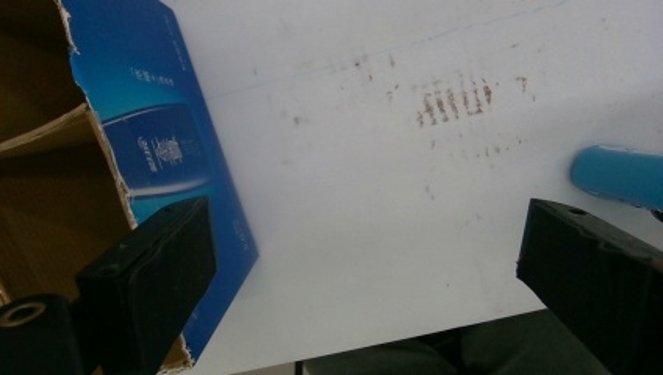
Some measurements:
### I want to know how far the bottle at (618, 177) is from the camera.
0.276 metres

### Report the depth value at the spot at (99, 174).
0.287 metres

### Now determine: the spot at (33, 147) or the spot at (634, 122), which is farther from the camera?
The spot at (634, 122)

### Estimate the camera's range to the spot at (565, 96).
0.316 metres

